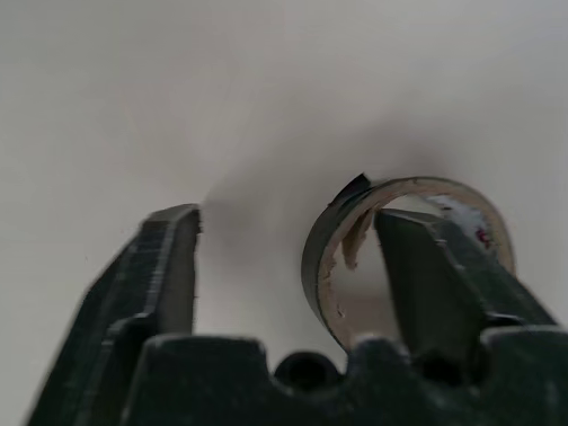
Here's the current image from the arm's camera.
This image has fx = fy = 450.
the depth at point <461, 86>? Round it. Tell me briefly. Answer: The camera's distance to point <461, 86> comes out to 5 in.
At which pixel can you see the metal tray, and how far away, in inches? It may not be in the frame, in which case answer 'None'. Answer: None
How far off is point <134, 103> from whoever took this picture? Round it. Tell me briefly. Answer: Along the camera's viewing axis, point <134, 103> is 4 in out.
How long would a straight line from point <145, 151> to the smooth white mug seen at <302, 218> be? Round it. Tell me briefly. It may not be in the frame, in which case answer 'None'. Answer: None
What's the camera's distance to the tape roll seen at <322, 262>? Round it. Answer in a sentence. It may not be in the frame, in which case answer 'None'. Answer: The range from the camera to the tape roll seen at <322, 262> is 4 in.
